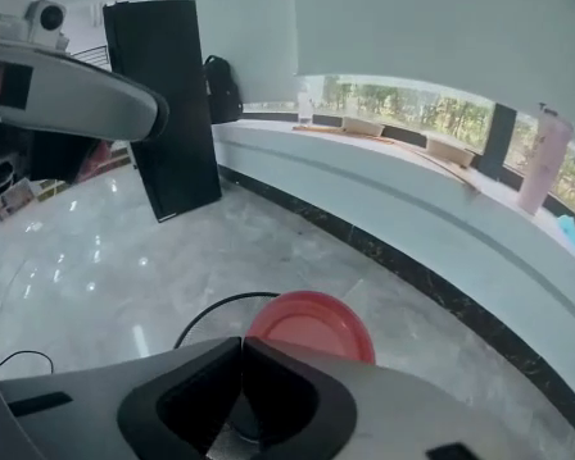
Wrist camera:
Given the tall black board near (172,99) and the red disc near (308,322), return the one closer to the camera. red disc
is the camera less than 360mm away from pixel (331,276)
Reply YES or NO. NO.
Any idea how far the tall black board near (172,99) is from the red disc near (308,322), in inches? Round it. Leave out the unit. 42
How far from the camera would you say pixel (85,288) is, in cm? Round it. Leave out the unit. 49
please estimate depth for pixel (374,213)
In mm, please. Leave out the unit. 664
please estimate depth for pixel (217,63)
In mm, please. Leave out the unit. 1049
